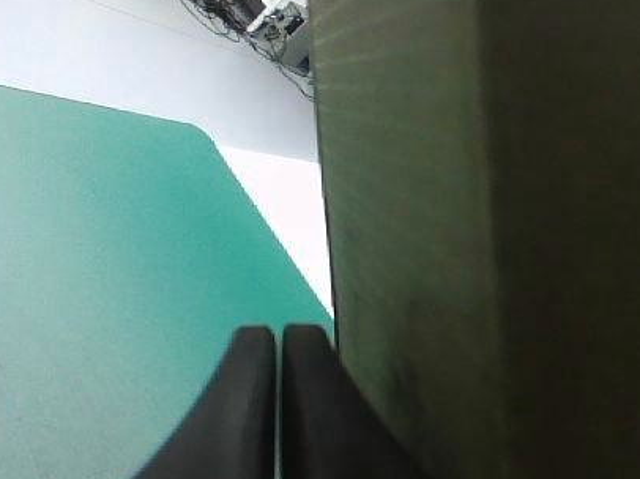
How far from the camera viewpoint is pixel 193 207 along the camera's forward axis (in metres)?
0.87

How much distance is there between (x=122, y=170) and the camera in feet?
2.65

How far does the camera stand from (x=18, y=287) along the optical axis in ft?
1.92

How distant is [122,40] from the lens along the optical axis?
3.02 m

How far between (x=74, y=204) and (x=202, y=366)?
0.618ft

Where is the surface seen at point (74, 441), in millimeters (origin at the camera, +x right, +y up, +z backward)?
(-166, -136, -534)

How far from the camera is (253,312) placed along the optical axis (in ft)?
2.69

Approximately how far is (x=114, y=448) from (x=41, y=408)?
6.0 cm

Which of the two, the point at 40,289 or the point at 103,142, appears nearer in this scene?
the point at 40,289

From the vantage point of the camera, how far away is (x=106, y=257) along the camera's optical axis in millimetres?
690

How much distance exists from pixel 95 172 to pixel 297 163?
3.568ft

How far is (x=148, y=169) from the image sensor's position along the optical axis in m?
0.85

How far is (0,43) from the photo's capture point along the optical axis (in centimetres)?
233.5

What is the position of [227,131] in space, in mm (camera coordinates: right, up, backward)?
(-388, 456, -3243)

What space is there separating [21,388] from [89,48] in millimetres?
2464

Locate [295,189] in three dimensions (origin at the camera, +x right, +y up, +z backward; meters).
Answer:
(-0.053, 0.109, -1.698)

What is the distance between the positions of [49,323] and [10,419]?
0.315ft

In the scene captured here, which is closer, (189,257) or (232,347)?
(232,347)

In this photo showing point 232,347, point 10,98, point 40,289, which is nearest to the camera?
point 232,347

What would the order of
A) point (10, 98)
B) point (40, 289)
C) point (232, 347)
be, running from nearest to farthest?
point (232, 347) → point (40, 289) → point (10, 98)

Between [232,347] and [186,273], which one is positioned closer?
[232,347]

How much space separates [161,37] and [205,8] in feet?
2.54

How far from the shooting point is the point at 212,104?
10.803 ft
